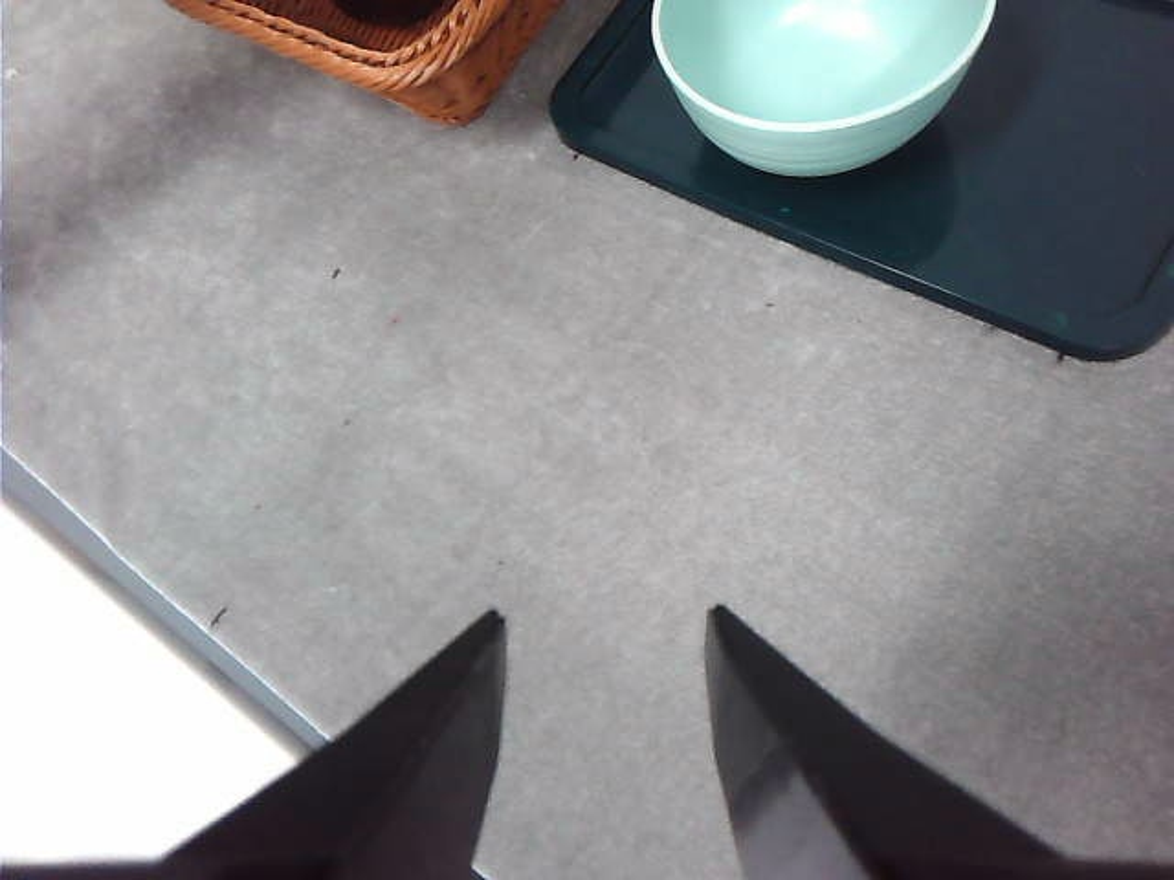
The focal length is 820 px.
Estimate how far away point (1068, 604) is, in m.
0.260
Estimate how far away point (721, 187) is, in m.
0.343
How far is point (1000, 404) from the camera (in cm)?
28.8
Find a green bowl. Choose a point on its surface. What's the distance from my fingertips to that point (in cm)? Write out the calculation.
Where the fingertips would meet: at (608, 636), depth: about 12.3 cm
Green bowl: at (822, 76), depth: about 35.3 cm
Ahead = object depth - fingertip depth = 35.3 - 12.3 = 23.0 cm
Right of the fingertips: about 9.3 cm
Down from the fingertips: about -18.3 cm
Straight-line distance = sqrt(ahead^2 + right^2 + down^2) = sqrt(23.0^2 + 9.3^2 + (-18.3)^2) = 30.8 cm
